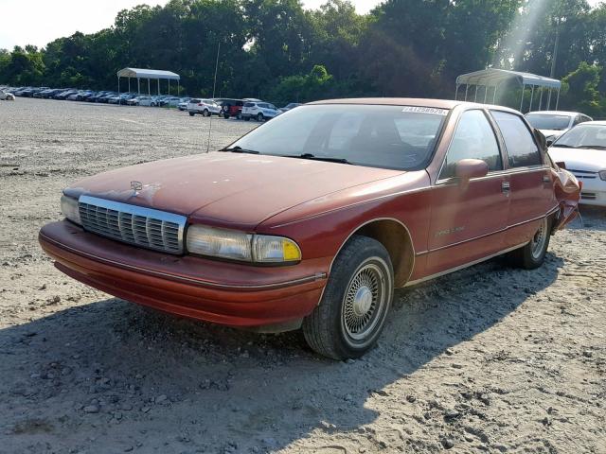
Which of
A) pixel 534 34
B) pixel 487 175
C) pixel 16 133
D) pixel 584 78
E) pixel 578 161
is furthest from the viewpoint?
pixel 534 34

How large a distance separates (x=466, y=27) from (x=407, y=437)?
5652 cm

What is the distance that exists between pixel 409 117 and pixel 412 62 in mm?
52197

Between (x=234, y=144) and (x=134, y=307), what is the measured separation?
158 centimetres

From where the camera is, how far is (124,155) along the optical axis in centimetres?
1382

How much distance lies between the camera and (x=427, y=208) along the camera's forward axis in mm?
3934

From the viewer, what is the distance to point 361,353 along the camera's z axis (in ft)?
12.0

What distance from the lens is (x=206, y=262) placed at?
308cm

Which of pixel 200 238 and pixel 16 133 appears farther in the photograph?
pixel 16 133

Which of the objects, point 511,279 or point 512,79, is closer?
point 511,279

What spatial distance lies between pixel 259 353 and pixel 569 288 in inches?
128

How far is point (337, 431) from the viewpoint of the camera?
288cm

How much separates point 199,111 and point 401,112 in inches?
1665

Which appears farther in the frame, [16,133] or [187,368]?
[16,133]

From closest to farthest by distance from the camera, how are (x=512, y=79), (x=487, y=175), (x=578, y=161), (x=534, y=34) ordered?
(x=487, y=175) → (x=578, y=161) → (x=512, y=79) → (x=534, y=34)

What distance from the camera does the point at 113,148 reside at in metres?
15.4

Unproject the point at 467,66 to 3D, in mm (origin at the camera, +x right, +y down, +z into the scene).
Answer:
(15334, -14981, 54000)

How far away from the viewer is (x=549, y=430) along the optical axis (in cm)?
298

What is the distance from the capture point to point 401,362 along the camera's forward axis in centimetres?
367

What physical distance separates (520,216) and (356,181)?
221 centimetres

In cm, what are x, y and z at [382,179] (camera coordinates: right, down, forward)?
(51, -31, 375)

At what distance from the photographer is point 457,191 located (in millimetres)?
4207

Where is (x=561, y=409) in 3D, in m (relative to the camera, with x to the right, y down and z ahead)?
(1.43, 1.01, 3.21)
